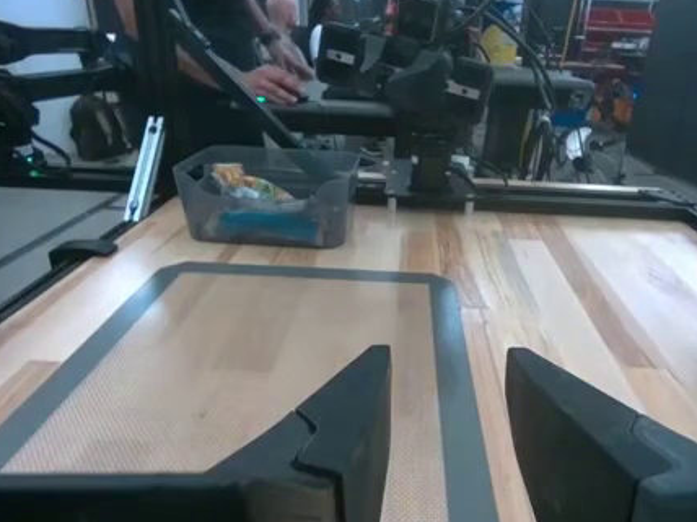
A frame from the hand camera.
> Give the depth of pixel (179, 280) relative to the camera. Give it in meters. Return JSON.
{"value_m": 0.528}
> At what distance from the camera does pixel (684, 366) appear, in meters? Return JSON.
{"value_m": 0.390}
> the depth at pixel (627, 282), in meters? Return JSON.
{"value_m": 0.529}
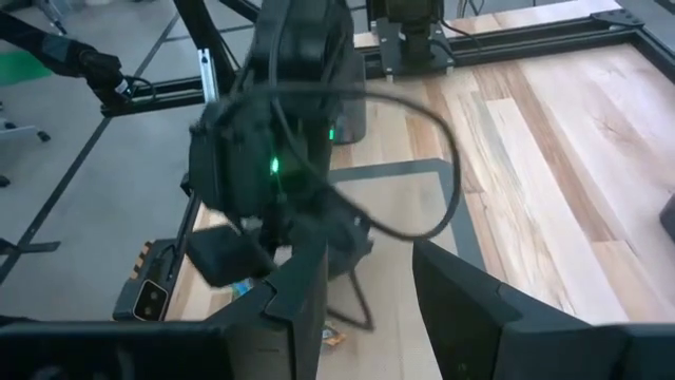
> Give the depth of pixel (77, 131) relative to the camera. Give it in meters. Return JSON.
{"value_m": 2.334}
> At what distance from the camera does pixel (46, 92) appear, in meters? Return JSON.
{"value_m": 2.783}
> the depth at pixel (365, 265), in meters? Return JSON.
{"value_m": 0.409}
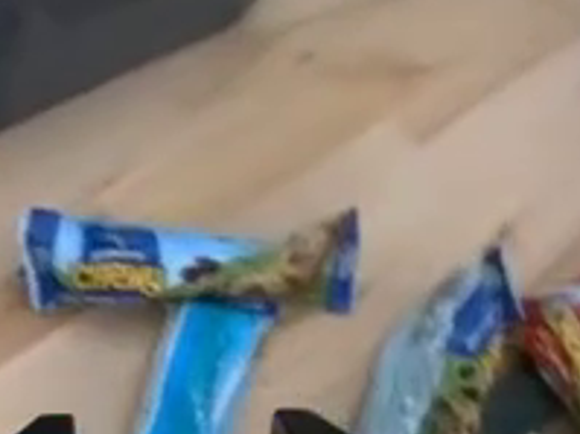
> Give the depth of pixel (485, 21) relative to the camera. Give it in meters. Return JSON.
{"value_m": 0.524}
> At what distance from the camera does pixel (68, 71) appear, in meters? Return JSON.
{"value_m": 0.363}
> the depth at pixel (71, 129), in meters? Return JSON.
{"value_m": 0.379}
